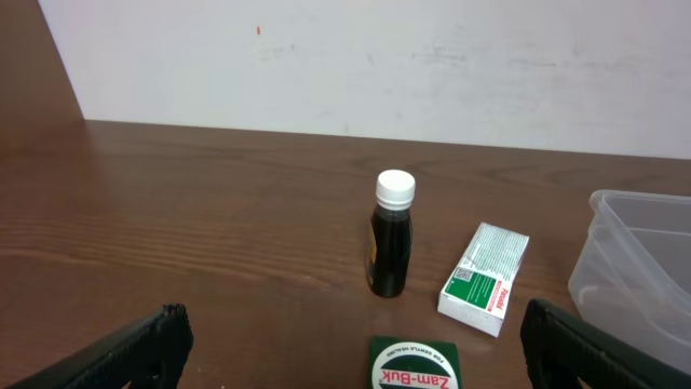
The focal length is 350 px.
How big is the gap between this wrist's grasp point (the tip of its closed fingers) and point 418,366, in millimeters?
167

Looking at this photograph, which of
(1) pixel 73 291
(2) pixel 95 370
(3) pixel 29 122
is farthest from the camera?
(3) pixel 29 122

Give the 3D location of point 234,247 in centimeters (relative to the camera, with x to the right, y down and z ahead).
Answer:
(-11.8, 5.5, 36.5)

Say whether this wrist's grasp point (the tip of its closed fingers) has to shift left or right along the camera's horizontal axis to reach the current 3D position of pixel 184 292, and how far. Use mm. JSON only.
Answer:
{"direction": "left", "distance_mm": 147}

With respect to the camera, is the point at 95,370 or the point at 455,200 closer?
the point at 95,370

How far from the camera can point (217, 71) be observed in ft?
1.901

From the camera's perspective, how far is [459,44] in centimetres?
52.1

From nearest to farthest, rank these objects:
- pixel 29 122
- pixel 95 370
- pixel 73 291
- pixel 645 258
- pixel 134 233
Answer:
pixel 95 370
pixel 645 258
pixel 73 291
pixel 134 233
pixel 29 122

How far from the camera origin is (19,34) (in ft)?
1.770

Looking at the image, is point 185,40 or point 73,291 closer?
point 73,291

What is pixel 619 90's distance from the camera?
1.744 feet

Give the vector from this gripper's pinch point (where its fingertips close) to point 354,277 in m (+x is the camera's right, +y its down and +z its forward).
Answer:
(0.007, 0.044, 0.240)

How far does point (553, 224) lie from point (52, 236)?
0.566m

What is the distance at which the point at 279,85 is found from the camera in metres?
0.583

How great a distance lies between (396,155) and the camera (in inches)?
22.22

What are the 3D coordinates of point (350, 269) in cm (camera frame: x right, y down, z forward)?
(0.2, 7.2, 34.3)

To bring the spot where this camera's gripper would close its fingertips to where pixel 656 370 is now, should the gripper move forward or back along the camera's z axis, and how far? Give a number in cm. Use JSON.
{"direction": "back", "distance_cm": 3.6}

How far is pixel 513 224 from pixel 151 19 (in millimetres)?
607

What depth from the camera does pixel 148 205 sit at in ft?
1.395

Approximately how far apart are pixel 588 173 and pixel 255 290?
1.677 feet

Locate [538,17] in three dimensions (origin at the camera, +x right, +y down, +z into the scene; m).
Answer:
(0.268, -0.250, 0.490)

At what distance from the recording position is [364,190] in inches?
18.43

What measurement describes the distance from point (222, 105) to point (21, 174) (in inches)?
11.71

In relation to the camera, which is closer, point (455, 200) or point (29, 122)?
point (455, 200)

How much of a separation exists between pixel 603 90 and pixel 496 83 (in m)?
0.162

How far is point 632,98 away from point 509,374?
51.0 cm

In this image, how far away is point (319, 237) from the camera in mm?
384
